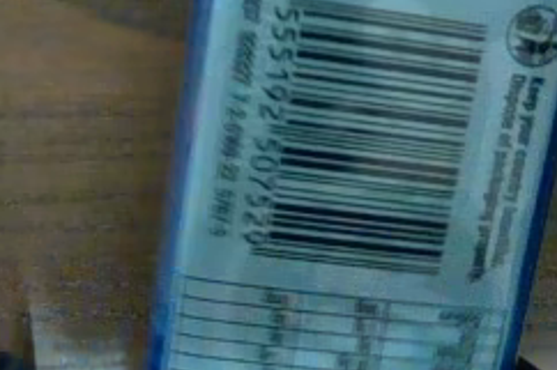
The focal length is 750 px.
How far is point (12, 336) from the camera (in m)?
0.097
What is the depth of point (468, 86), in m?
0.070
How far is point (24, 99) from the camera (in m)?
0.091
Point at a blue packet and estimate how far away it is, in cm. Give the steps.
Pixel: (360, 221)
Endpoints: (172, 219), (533, 266)
Size in pixels = √((533 - 172)² + (266 - 219)²) = 364 px
True size ≈ 3.6 cm
Distance from the camera = focal length · true size / size in pixels = 750 · 3.6 / 364 = 7.4 cm
